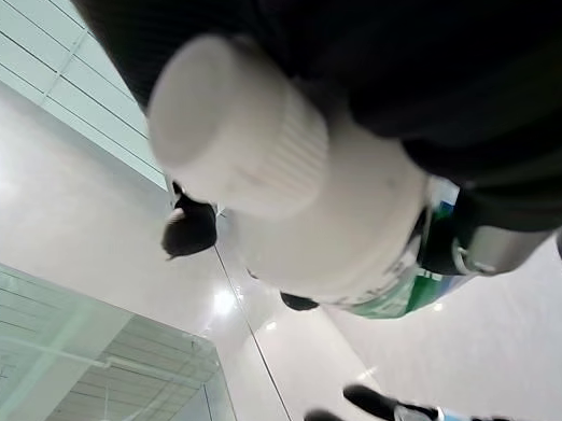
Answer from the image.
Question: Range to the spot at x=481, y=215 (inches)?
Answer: 3.0 in

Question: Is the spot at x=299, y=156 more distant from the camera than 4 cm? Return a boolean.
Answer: true

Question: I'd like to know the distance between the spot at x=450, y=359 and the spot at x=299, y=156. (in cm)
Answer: 78.7 cm

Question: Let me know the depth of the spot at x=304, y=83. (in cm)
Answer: 7.0 cm

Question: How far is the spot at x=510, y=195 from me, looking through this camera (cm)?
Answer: 6.1 cm

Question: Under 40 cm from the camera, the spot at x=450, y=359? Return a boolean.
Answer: false

